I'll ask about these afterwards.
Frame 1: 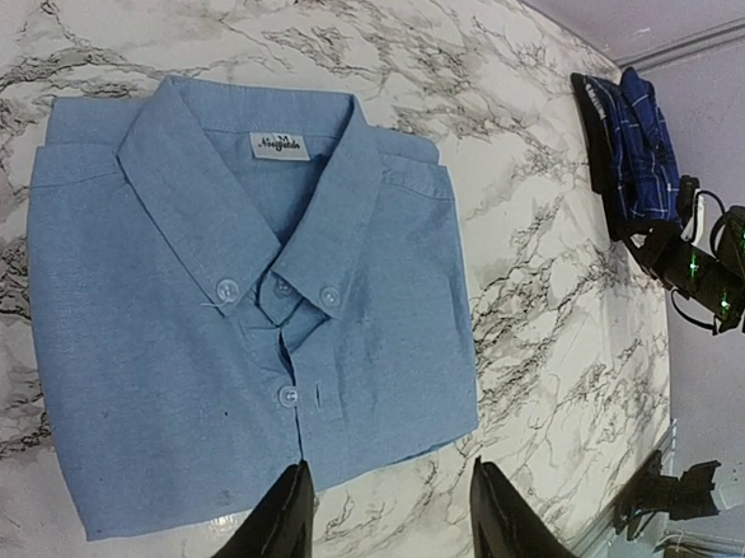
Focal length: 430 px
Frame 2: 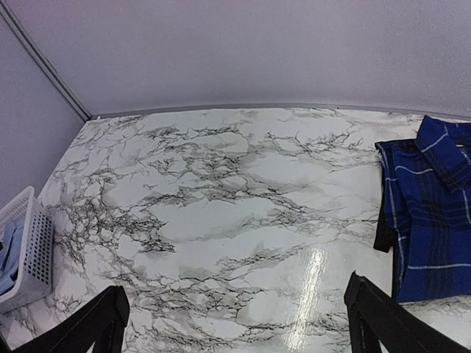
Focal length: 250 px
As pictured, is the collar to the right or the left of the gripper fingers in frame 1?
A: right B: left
B: left
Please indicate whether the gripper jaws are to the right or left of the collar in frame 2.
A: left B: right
A: left
